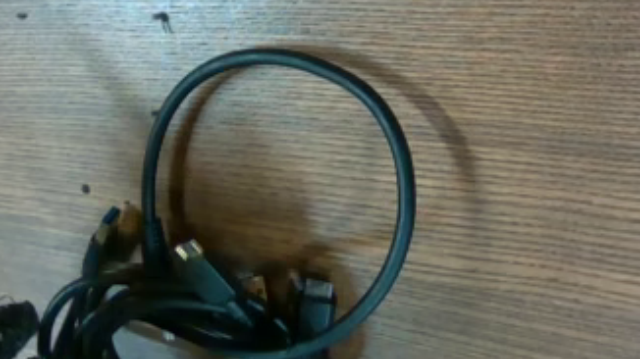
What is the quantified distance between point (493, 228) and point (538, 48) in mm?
61

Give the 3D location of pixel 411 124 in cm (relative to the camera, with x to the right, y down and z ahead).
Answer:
(3.0, -1.8, 21.4)

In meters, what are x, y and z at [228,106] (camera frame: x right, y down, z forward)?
(-0.034, -0.027, 0.237)

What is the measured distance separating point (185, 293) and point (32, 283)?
11.3 cm

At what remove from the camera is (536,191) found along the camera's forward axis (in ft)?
0.679

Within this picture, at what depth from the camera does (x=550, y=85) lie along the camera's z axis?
19.5cm

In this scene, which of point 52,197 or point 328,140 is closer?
point 328,140

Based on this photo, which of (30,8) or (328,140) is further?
(30,8)

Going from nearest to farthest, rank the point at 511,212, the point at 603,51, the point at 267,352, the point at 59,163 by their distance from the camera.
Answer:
the point at 603,51
the point at 511,212
the point at 267,352
the point at 59,163

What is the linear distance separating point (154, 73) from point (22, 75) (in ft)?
0.227

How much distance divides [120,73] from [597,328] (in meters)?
0.197

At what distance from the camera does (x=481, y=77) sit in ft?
0.660

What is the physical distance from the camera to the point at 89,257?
0.276 metres

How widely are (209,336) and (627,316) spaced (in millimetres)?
146

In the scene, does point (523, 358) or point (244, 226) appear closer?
point (523, 358)

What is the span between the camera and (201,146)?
24.7 cm

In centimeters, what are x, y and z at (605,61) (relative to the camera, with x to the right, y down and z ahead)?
(8.2, -3.4, 18.8)

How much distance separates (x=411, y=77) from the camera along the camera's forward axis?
8.23 inches

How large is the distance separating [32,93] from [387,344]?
183 mm

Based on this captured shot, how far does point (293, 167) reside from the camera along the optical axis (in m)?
0.236

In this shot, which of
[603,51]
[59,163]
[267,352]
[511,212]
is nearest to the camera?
[603,51]

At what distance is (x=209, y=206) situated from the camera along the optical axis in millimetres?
255

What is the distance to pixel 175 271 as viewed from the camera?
25.4 cm
